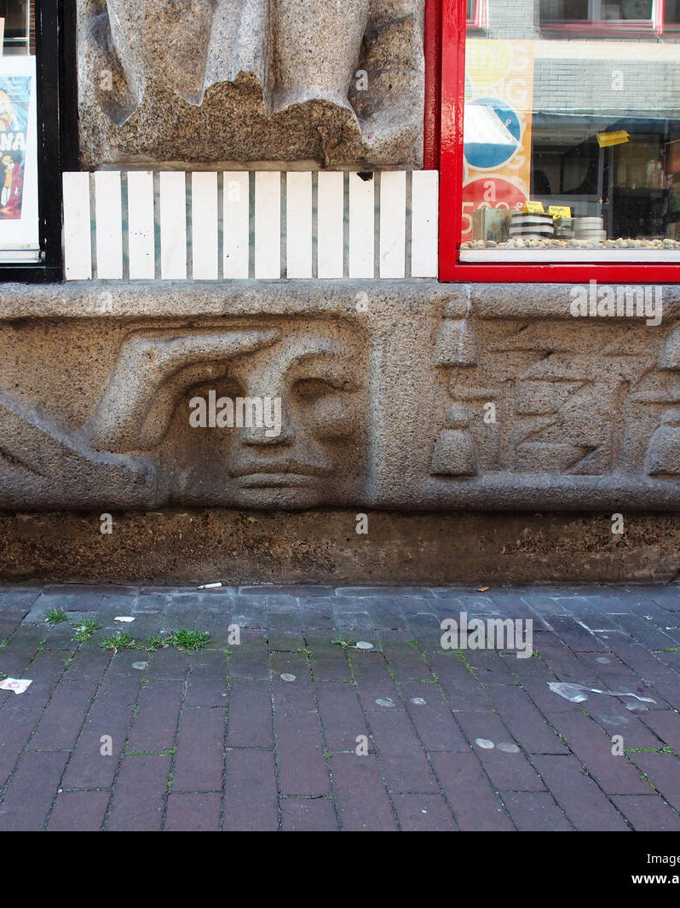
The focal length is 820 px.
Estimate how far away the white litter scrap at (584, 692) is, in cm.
295.5
